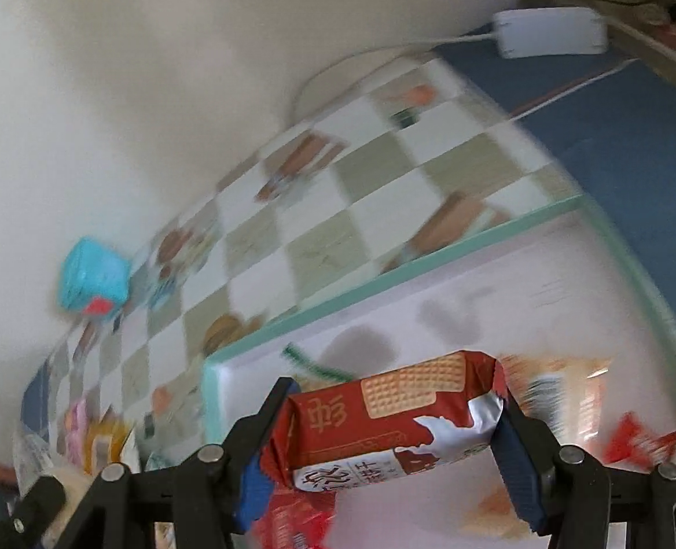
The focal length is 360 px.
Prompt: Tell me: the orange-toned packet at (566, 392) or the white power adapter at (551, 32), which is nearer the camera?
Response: The orange-toned packet.

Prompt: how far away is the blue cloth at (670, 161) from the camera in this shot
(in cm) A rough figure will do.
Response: 17 cm.

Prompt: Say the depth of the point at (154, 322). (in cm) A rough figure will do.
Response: 37 cm.

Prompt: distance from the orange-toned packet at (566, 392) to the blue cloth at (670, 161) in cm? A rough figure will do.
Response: 21 cm.

